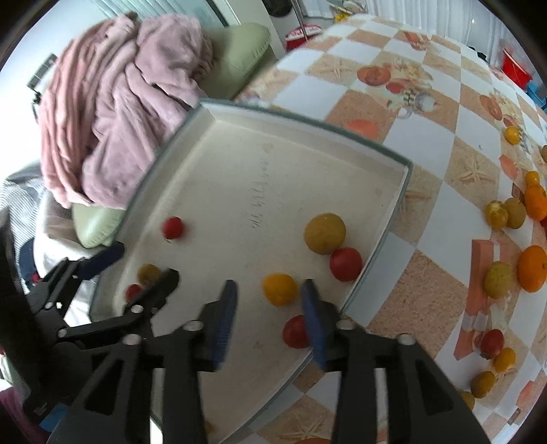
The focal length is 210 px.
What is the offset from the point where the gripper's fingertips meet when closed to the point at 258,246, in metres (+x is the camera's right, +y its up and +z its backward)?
(-0.008, 0.027, -0.029)

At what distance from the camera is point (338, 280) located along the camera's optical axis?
13.3cm

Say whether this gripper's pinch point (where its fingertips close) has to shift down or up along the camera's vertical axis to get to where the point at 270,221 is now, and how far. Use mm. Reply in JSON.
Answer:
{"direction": "up", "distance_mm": 45}

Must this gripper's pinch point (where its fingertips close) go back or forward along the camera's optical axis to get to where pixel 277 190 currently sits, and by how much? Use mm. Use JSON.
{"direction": "forward", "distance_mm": 36}

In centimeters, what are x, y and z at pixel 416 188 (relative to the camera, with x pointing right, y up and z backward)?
(11.7, 3.5, -13.3)

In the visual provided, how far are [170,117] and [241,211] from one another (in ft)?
1.273

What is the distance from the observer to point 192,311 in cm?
16.2

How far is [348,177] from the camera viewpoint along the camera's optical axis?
15.0 centimetres

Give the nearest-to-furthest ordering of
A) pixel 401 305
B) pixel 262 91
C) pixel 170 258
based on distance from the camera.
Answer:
pixel 401 305 < pixel 170 258 < pixel 262 91

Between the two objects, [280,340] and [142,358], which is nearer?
[142,358]

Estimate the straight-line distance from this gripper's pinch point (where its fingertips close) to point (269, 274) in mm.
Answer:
15

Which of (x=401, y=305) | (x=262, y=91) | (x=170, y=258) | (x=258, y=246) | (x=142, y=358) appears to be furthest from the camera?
(x=262, y=91)

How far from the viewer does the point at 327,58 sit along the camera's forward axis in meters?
0.202

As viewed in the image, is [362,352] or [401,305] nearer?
[362,352]

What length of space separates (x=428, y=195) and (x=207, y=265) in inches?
7.46

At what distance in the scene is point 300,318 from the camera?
123 millimetres

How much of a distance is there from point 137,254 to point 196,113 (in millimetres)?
168

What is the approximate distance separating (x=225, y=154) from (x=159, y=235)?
0.107 meters

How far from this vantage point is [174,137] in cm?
18.7

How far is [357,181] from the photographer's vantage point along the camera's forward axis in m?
0.147

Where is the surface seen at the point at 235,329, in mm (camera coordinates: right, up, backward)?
(-25, -74, -147)

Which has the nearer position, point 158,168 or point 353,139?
point 353,139

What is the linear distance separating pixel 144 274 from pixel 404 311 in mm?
210

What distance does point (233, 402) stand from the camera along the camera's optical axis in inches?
5.20

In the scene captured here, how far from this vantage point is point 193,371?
5.5cm

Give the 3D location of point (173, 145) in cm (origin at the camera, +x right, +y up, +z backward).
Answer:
(-9.9, 9.2, -19.1)

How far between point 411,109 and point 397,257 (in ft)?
0.508
